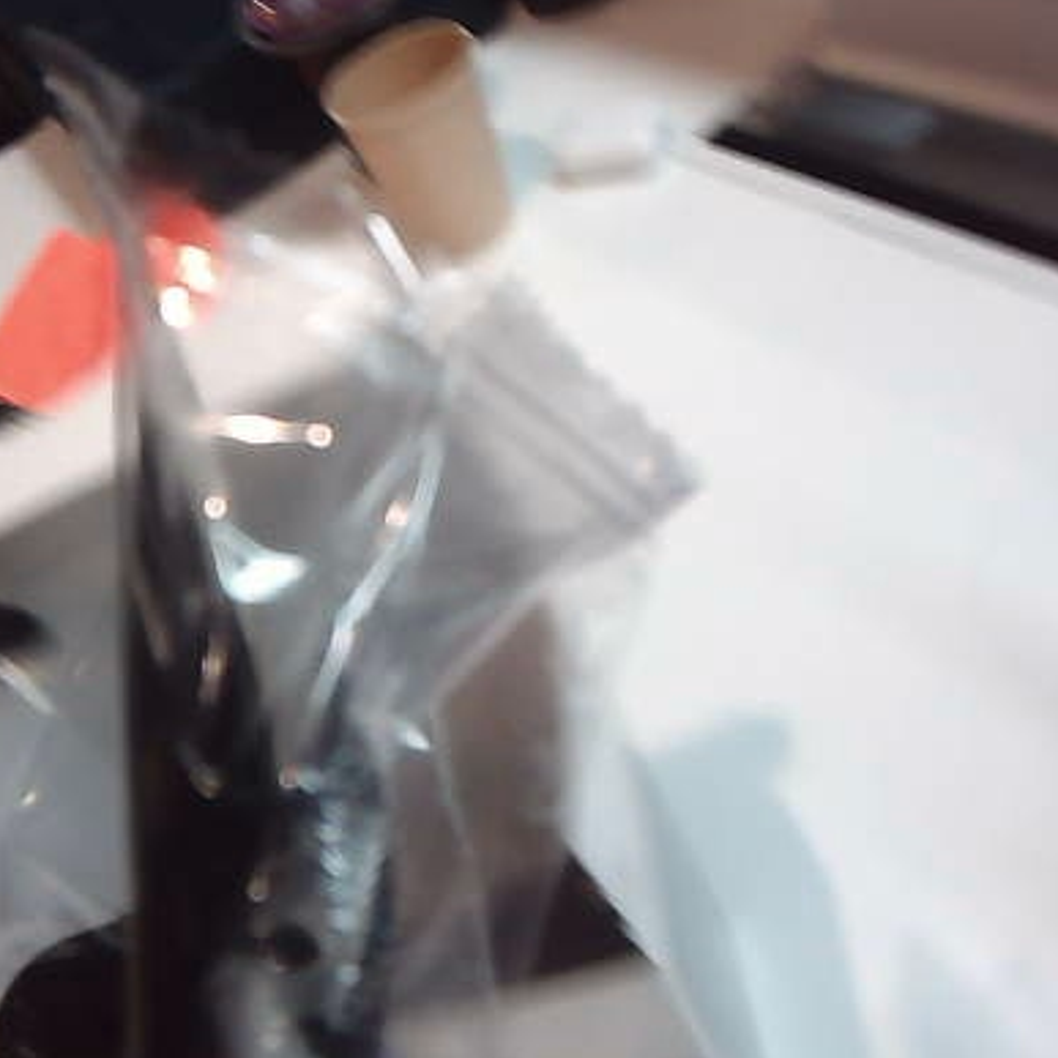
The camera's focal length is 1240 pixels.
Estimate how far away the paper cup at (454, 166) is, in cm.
60.4
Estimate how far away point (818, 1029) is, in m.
0.336
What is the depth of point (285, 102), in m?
0.735
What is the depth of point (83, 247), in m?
0.769
